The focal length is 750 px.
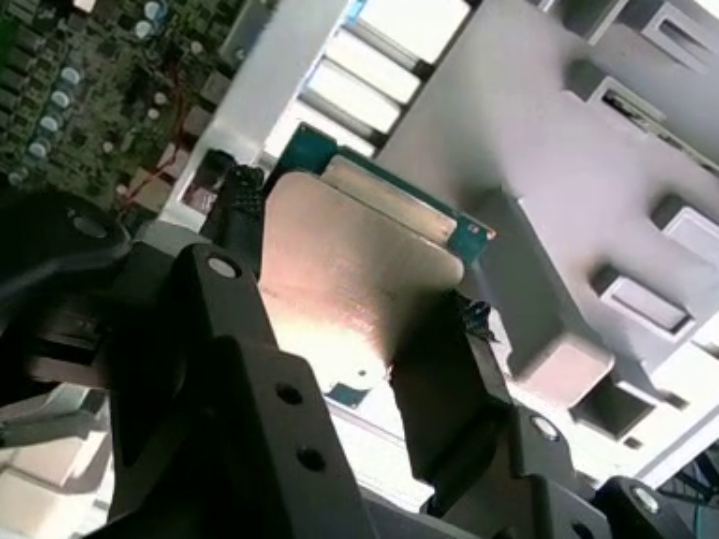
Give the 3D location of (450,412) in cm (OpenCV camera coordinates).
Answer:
(1.6, 2.5, 13.2)

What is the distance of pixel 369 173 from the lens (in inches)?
5.57

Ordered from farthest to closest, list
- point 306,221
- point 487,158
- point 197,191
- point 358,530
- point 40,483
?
point 487,158 > point 40,483 > point 197,191 > point 306,221 > point 358,530

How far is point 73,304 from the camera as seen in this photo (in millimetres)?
98

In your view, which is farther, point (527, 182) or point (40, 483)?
point (527, 182)

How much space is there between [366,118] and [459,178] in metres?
0.058

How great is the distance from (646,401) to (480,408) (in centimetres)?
33.6

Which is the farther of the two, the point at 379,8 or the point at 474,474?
the point at 379,8

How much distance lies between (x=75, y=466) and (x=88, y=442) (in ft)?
0.042

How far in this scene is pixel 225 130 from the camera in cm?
20.4

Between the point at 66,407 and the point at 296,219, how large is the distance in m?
0.168

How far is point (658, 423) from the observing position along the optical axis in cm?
48.9

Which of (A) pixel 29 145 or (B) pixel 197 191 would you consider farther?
(A) pixel 29 145

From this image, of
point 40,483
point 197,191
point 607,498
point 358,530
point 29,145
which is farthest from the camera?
point 29,145

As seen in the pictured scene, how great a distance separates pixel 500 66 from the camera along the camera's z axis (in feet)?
1.208

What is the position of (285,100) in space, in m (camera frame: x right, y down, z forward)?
(-0.020, -0.045, 0.201)

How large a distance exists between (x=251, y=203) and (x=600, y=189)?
302mm

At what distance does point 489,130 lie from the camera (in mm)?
382

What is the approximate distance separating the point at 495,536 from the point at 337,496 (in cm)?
3.4

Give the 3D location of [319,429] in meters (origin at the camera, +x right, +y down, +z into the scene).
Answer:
(-0.005, 0.018, 0.082)

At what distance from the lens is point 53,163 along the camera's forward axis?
357mm

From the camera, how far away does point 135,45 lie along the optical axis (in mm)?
334

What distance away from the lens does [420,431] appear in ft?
0.454
